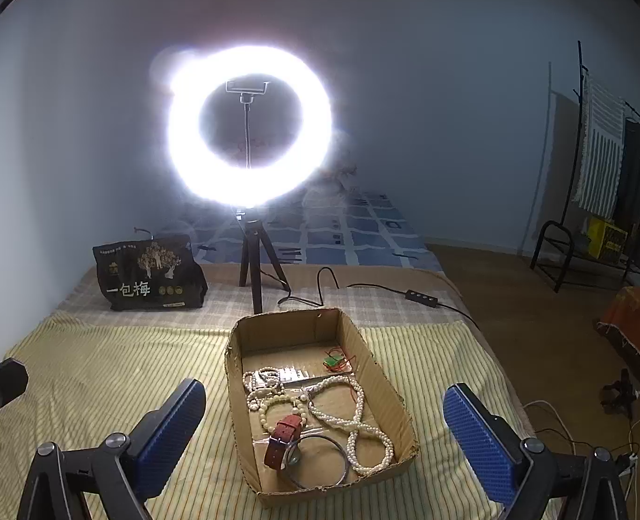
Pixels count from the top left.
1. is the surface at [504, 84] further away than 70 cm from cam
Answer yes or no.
yes
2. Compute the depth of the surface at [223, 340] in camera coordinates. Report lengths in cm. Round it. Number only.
45
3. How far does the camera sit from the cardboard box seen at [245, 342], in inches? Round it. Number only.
16
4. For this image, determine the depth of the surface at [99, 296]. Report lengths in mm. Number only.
545
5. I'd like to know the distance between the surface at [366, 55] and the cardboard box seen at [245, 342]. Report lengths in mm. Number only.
1693
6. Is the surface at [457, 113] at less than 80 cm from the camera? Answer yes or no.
no
